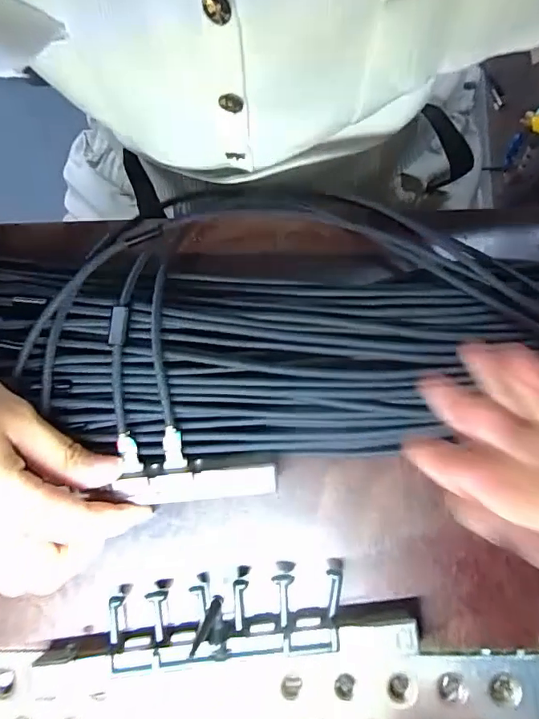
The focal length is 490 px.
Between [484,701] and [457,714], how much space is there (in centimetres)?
1.4

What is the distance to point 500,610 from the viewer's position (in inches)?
9.46

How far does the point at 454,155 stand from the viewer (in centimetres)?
37.7

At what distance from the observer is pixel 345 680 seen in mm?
240

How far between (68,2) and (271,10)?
0.242ft

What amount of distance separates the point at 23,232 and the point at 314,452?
0.21 meters

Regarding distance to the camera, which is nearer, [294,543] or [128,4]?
[128,4]

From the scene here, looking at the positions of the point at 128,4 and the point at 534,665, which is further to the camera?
the point at 534,665

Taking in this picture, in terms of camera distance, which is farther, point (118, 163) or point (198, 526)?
point (118, 163)

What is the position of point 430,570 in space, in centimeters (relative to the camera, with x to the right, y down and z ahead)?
(8.0, 10.5, 24.4)

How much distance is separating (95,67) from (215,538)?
22.4 cm

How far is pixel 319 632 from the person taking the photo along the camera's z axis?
8.94 inches

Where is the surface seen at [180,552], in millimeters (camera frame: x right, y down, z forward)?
(-46, 101, 256)

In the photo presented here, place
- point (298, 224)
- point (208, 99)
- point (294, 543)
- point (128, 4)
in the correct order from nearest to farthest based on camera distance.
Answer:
1. point (128, 4)
2. point (208, 99)
3. point (294, 543)
4. point (298, 224)

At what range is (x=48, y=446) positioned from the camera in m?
0.22

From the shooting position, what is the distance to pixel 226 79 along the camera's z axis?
216mm

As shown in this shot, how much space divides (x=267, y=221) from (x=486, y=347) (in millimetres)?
142

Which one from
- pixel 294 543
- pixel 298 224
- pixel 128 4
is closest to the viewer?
pixel 128 4

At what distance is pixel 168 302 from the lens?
0.815 ft

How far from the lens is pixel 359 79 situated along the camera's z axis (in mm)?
228

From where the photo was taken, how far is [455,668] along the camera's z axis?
0.779 ft

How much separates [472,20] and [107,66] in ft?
0.50

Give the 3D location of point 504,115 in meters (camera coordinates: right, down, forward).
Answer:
(0.349, -0.364, 0.730)
